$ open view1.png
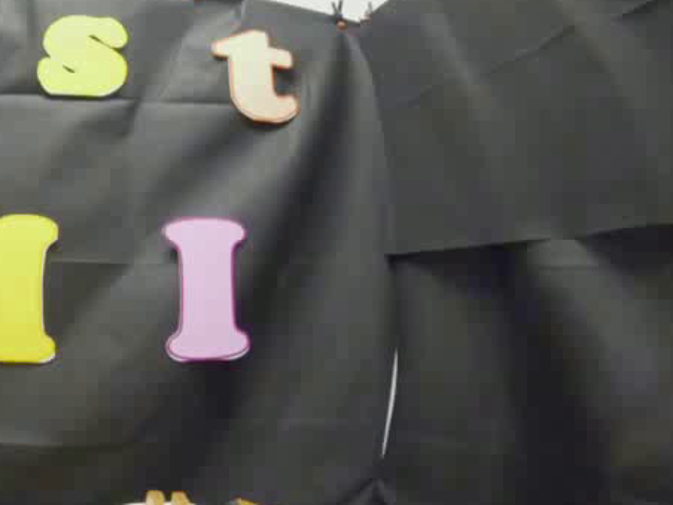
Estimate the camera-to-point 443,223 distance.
37.6 inches

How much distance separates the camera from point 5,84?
30.6 inches

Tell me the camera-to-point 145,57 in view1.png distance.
38.0 inches

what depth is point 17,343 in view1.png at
27.1 inches

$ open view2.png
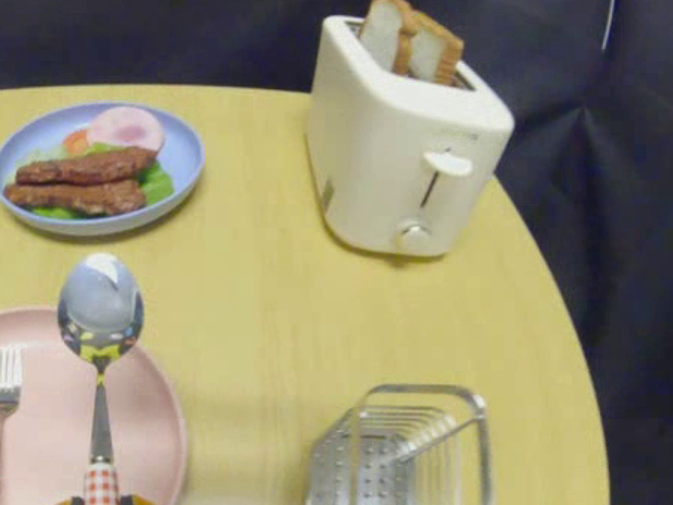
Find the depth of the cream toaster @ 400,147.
13.4 inches

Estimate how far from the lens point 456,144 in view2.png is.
13.4 inches

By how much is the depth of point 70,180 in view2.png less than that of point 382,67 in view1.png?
30.6 inches

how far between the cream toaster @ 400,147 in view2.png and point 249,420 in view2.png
9.4 inches

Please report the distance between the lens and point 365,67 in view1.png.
46.2 inches

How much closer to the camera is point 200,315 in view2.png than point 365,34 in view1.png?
33.4 inches

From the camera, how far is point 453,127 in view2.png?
13.0 inches

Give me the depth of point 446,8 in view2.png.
27.1 inches

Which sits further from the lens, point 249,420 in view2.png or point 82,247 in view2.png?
Point 82,247 in view2.png

